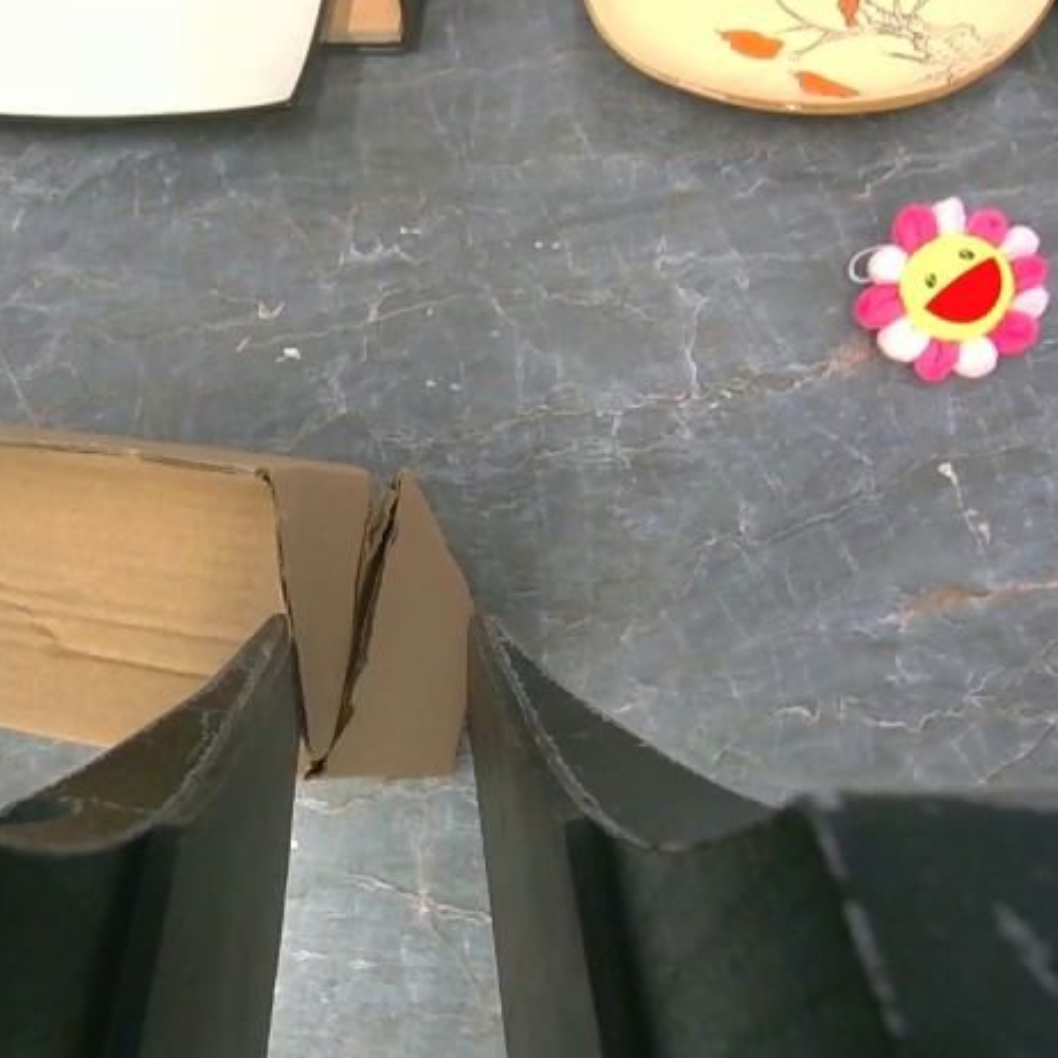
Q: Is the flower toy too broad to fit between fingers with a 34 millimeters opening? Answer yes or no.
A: Yes
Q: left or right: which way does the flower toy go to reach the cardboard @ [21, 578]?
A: left
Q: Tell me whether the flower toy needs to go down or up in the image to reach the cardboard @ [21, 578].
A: down
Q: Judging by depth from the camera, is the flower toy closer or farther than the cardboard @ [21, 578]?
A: farther
